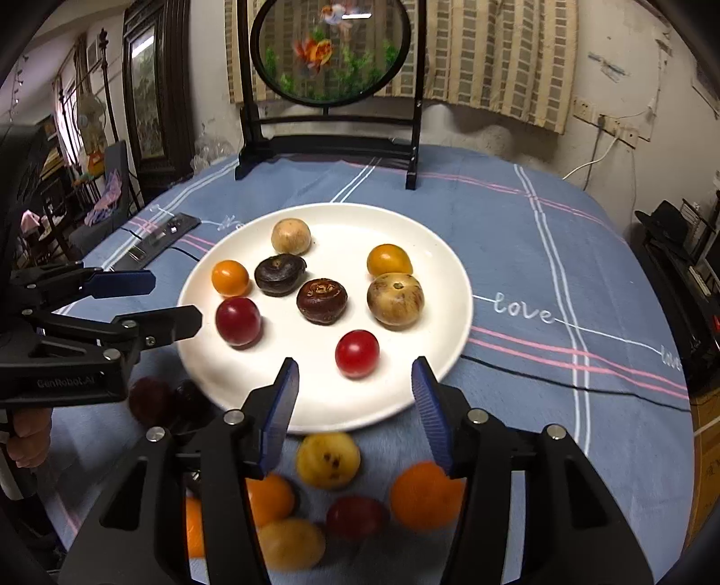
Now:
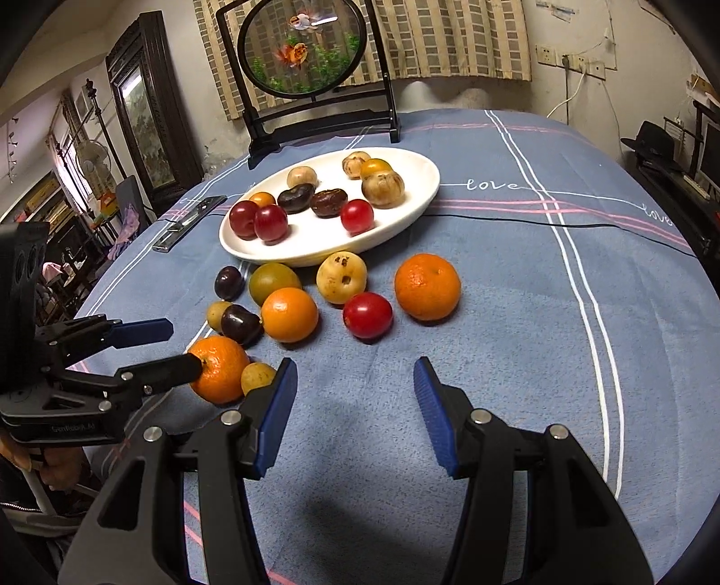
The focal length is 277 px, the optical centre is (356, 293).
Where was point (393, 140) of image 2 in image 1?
[408, 185]
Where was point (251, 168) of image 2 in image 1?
[237, 178]
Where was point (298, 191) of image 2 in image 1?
[282, 269]
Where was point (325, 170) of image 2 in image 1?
[322, 231]
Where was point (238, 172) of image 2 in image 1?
[222, 182]
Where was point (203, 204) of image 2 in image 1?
[173, 223]
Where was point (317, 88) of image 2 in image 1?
[334, 100]
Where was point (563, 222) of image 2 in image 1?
[587, 384]
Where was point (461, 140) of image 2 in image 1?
[491, 211]
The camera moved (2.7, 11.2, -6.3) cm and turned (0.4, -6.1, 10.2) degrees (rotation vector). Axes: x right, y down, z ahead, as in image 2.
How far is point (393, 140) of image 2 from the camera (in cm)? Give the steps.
Same point in image 1: (408, 185)
Lens distortion: too large to triangulate
Estimated depth ≈ 48.4 cm
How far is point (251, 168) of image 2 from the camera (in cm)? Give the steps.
Same point in image 1: (237, 178)
Lens distortion: too large to triangulate
Estimated depth ≈ 57.2 cm
